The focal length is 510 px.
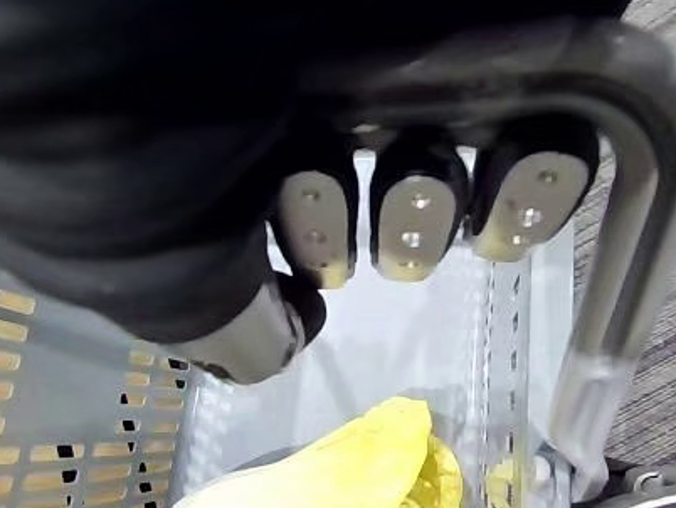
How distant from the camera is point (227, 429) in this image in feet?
1.19

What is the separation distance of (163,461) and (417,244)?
306mm

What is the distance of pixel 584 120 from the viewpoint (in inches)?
2.70

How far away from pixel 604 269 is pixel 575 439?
0.05 m

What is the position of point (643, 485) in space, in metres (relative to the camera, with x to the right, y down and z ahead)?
(0.093, 0.070, 0.153)

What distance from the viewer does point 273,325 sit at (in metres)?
0.10

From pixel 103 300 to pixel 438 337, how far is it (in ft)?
1.02

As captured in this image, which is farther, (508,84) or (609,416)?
(609,416)

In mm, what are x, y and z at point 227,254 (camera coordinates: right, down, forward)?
(-15, 0, 71)

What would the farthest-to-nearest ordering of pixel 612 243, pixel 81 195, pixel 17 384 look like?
pixel 17 384 → pixel 612 243 → pixel 81 195

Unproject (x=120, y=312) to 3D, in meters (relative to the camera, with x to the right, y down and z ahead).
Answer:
(-0.032, 0.008, 0.072)

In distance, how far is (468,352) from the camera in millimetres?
347

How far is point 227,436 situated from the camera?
0.36 meters

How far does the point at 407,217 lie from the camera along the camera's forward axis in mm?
91

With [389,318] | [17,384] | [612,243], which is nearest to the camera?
[612,243]

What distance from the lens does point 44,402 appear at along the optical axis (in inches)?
10.05

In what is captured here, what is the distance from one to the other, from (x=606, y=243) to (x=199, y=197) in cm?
6.1

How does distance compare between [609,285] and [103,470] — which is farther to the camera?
[103,470]

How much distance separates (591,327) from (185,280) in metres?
0.07

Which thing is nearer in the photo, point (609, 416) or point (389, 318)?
point (609, 416)

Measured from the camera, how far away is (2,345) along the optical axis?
0.24m

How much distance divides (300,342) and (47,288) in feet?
0.18

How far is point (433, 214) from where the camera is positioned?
8.9cm
